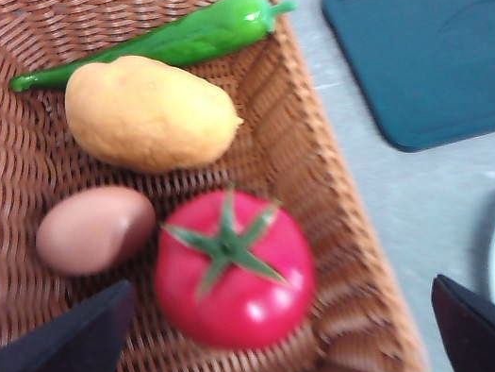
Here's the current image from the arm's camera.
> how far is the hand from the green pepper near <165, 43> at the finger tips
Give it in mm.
213 millimeters
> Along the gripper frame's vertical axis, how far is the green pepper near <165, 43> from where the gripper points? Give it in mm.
60 millimeters up
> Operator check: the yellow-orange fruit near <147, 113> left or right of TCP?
left
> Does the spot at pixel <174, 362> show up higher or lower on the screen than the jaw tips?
lower
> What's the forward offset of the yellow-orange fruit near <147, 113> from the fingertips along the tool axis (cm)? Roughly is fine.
13 centimeters
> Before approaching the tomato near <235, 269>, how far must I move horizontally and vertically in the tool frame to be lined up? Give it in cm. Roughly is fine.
2 centimeters left; 3 centimeters down
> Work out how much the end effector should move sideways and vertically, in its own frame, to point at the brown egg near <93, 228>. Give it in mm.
100 millimeters left; 28 millimeters down
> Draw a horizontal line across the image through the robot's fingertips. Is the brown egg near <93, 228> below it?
no
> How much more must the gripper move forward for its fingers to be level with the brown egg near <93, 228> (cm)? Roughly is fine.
10 centimeters
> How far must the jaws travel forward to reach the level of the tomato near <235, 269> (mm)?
65 millimeters
